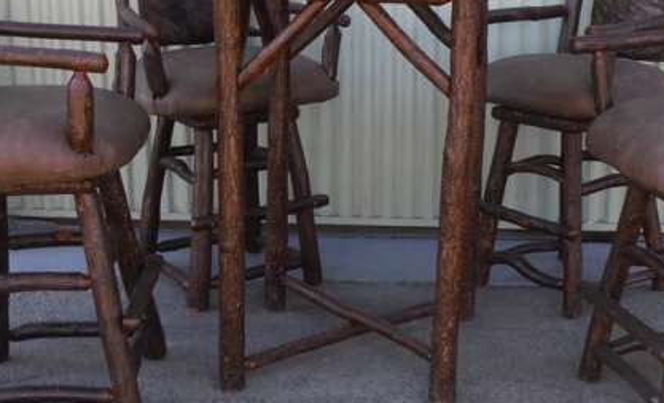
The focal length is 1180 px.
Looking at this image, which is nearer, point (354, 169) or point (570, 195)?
point (570, 195)

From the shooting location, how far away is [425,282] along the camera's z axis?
3.71 metres

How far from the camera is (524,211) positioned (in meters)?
4.06

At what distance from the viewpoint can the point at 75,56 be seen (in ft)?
7.76

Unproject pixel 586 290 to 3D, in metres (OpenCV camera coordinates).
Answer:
(0.64, 0.22, 2.93)

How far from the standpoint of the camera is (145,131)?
270 cm

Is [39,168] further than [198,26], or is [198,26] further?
[198,26]

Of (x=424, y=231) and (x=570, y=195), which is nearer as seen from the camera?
(x=570, y=195)

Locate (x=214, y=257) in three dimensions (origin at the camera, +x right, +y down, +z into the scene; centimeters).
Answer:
(-39, 18, 393)

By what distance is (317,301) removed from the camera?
301 cm

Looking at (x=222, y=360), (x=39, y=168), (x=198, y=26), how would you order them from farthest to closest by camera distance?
(x=198, y=26) → (x=222, y=360) → (x=39, y=168)

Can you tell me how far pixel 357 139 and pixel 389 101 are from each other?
0.17 metres

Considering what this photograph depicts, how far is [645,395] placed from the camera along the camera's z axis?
2.61 m

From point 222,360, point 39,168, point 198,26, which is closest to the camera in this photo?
point 39,168

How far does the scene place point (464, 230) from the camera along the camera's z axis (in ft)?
8.84

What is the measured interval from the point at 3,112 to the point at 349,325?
40.1 inches

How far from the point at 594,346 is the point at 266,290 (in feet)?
3.17

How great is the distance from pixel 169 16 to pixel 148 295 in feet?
3.26

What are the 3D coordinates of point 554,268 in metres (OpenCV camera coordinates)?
(0.72, 0.22, 3.80)

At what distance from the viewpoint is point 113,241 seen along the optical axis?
9.31ft

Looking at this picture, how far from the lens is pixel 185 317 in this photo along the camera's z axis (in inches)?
132

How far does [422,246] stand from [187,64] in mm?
1155

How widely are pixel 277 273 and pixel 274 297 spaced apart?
0.38 feet
